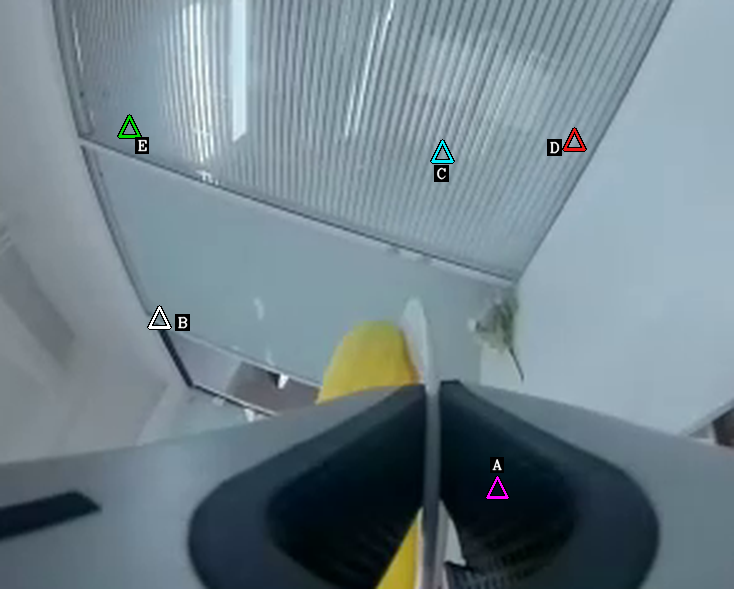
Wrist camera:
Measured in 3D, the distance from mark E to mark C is 103.7 cm.
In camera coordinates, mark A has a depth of 8.9 cm.
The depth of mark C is 84.4 cm.
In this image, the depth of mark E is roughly 109.8 cm.
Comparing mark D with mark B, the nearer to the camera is mark D.
